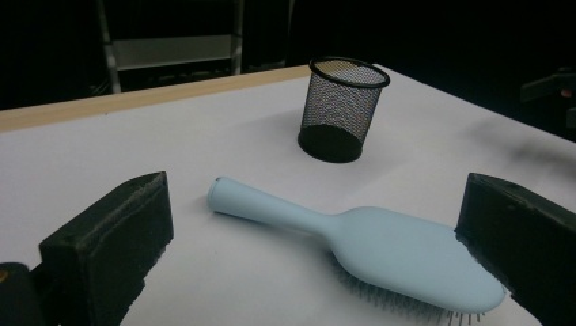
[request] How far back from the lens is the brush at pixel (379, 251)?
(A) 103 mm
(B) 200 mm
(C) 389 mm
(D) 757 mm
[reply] B
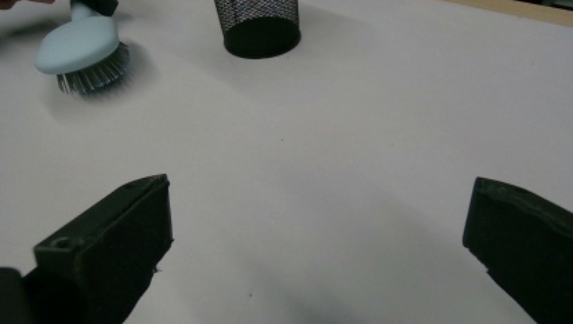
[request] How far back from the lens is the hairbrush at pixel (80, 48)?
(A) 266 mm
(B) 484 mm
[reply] A
